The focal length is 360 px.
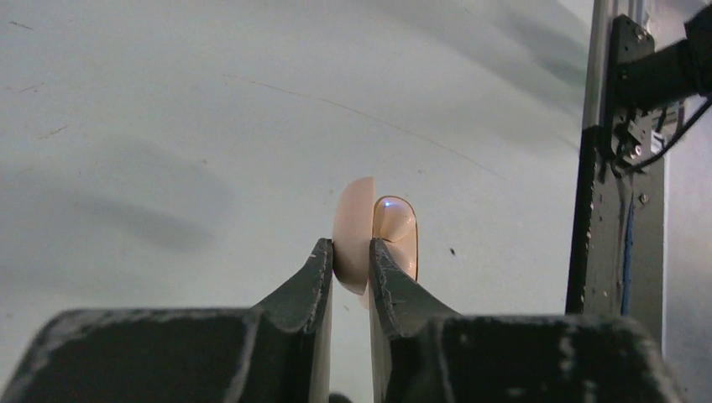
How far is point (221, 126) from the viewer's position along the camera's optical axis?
24.8 cm

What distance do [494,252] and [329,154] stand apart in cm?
17.1

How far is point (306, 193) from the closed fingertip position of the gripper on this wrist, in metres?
0.123

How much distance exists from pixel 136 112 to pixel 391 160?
183 millimetres

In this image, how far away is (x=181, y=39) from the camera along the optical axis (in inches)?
9.72

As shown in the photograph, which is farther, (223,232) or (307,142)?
(307,142)

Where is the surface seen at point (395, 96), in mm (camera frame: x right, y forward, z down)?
(31, 308, -90)

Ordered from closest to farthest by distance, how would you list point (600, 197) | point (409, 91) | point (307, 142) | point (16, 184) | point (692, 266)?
point (16, 184) < point (307, 142) < point (409, 91) < point (600, 197) < point (692, 266)

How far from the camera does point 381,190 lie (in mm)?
288

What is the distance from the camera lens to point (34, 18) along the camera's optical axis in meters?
0.216

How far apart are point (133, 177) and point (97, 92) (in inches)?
2.25

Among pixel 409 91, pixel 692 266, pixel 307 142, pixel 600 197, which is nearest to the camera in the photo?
pixel 307 142

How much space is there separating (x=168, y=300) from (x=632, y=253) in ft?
1.473

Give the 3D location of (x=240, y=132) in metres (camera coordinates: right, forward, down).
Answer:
(-0.083, 0.253, -0.049)

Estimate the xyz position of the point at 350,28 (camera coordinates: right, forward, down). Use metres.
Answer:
(-0.007, 0.302, -0.146)

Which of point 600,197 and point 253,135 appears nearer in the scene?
point 253,135

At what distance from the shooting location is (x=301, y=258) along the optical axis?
254mm

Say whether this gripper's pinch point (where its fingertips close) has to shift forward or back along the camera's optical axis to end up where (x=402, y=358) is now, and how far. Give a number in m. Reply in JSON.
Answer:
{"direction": "back", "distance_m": 0.100}

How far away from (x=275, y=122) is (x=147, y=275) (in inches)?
5.15

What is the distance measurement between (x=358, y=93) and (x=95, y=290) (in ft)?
0.737

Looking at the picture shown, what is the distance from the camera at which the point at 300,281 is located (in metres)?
0.098

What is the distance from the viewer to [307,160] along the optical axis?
268 millimetres

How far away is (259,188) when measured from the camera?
0.251m

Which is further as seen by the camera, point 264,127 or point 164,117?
point 264,127

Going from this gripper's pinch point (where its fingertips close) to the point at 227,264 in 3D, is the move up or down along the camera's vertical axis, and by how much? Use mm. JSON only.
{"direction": "down", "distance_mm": 21}

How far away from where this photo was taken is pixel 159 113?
234mm

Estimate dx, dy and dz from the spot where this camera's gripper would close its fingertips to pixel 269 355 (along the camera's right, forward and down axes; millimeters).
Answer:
(-9, -106, 0)
